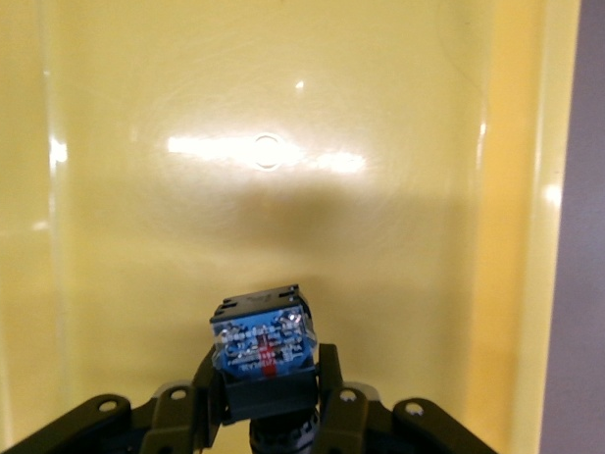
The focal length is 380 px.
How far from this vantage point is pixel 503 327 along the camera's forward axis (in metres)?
0.18

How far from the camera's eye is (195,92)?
183 mm

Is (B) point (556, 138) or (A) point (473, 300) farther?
(A) point (473, 300)

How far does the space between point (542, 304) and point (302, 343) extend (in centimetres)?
11.7

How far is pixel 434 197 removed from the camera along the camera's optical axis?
0.19 meters

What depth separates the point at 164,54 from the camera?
181 millimetres

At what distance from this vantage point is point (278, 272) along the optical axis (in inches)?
7.61

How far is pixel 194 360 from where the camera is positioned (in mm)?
198

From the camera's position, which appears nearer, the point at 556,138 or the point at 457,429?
the point at 457,429

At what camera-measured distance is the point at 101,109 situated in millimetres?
183

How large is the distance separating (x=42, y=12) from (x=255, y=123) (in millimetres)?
112

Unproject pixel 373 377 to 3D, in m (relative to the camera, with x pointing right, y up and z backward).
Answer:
(0.038, -0.080, -0.201)

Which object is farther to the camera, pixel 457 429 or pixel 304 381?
pixel 304 381

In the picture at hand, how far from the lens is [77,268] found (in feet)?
0.62

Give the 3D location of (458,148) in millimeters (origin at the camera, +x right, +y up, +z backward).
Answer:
(77, 39, -188)

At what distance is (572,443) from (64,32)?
34.0 centimetres

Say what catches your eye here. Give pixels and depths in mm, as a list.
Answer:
- button [262, 345]: 135 mm

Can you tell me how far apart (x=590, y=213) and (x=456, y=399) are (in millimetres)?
121
